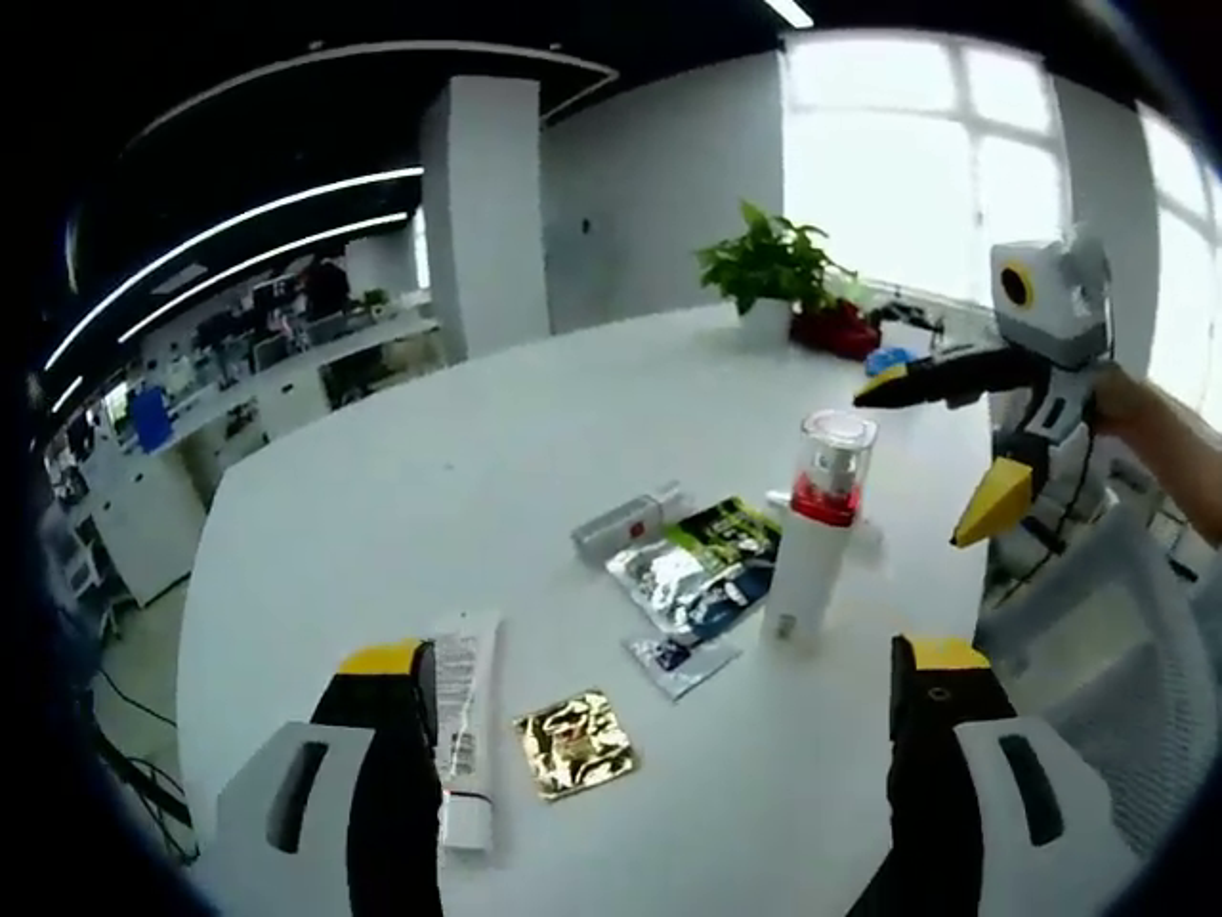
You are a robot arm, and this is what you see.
1. The black-and-green sachet — depth in cm?
about 32.2 cm
2. Tell me the width of the small silver container in the real world. In cm, please.
about 4.1 cm
3. Say which is nearer to the lens: the small silver container or the white tube.
the white tube
4. Would you say the gold foil packet or the white table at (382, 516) is farther from the camera?
the white table
5. Find the depth of the pump bottle. In cm, please.
about 19.8 cm
